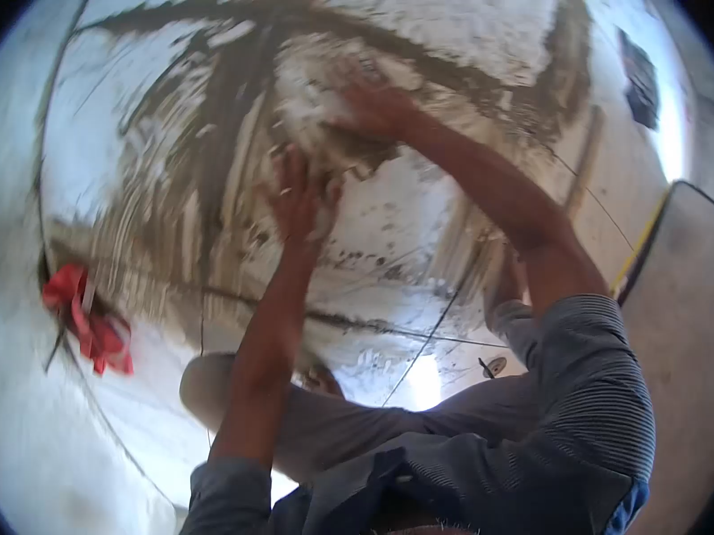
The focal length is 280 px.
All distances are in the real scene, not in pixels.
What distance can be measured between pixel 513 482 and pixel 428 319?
48.6 cm

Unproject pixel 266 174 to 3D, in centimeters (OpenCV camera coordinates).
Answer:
(-14.1, -14.8, 39.7)

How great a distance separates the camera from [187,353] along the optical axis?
0.537m

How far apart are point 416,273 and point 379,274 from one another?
7.2cm

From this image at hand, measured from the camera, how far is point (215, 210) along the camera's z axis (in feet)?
1.345

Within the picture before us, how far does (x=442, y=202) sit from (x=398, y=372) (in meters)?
0.440

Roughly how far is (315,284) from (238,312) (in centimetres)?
17.2

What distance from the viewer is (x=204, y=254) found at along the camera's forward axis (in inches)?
17.51

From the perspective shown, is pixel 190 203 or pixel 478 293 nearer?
pixel 190 203

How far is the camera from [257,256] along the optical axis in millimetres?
462

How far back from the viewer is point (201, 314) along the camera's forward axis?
19.70 inches

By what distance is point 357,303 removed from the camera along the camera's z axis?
543 millimetres

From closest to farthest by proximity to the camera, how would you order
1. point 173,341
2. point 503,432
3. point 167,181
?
point 503,432, point 167,181, point 173,341

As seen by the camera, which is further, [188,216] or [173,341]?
[173,341]

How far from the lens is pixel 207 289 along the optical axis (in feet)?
1.572

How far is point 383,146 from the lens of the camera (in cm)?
39.8

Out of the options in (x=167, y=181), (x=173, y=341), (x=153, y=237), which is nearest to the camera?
(x=167, y=181)

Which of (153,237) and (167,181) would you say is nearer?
(167,181)

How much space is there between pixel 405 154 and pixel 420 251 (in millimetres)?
180

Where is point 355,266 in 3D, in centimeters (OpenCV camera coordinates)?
(-0.2, -0.1, 50.2)

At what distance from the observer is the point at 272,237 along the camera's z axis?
0.449m

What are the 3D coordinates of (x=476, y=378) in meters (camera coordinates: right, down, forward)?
(0.361, 0.329, 0.721)

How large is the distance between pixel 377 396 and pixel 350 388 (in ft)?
0.304
